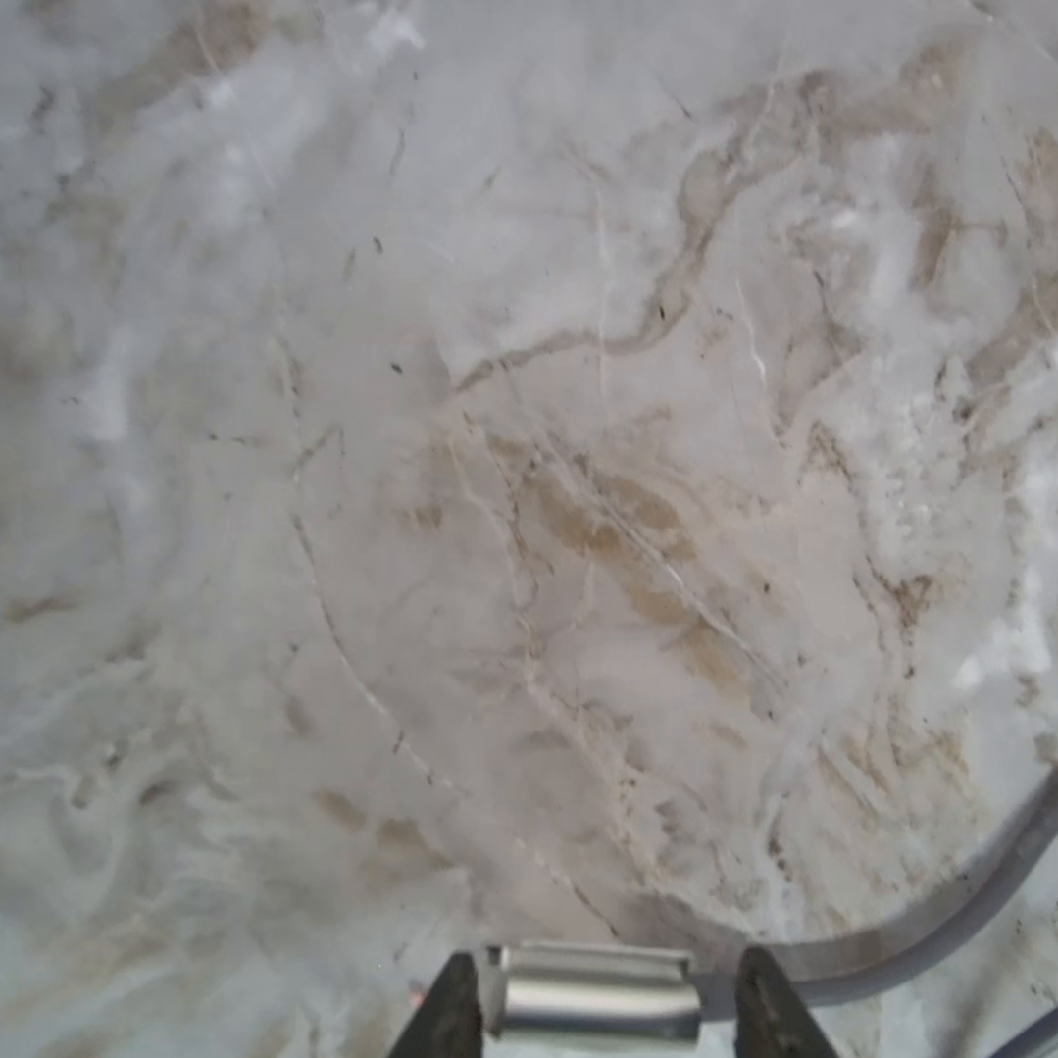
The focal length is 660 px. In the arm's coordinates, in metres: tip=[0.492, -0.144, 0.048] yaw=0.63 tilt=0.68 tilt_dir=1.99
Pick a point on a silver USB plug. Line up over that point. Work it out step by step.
Silver USB plug: at (599, 1003)
Going straight down, the gripper lands at: (607, 986)
Gap right in the image ≈ -0.002 m
Gap up in the image ≈ 0.000 m
Image right, in the arm's axes = (cos(yaw), sin(yaw)) = (cos(0.63), sin(0.63)) = (0.808, 0.589)
Image up, in the arm's axes = (-sin(yaw), cos(yaw)) = (-0.589, 0.808)
Move = gap right × image right + gap up × image up = -0.002 × (0.808, 0.589) + 0.000 × (-0.589, 0.808) = (-0.002, -0.001) m
New position = tip + move = (0.492, -0.144) + (-0.002, -0.001) = (0.490, -0.145) m
Length of the move = √((-0.002)² + (-0.001)²) = 0.002 m
Already lined up (within 0.02 m)? 0.002 < 0.02, so yes
